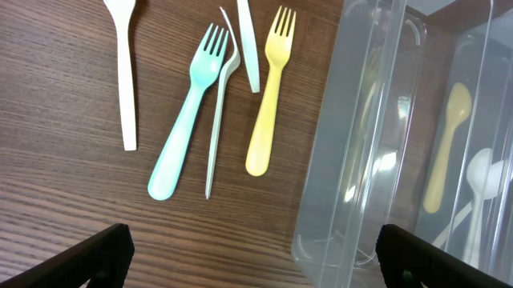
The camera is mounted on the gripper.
the yellow fork seen at [278, 46] left/right of gripper	Right
the yellow spoon seen at [460, 100] L/R of the jaws	Right
the yellow fork seen at [278, 46] depth along approach from the gripper tips	195 millimeters
tool-frame move to the teal fork seen at [207, 60]	Left by 44 millimeters, up by 38 millimeters, forward by 170 millimeters
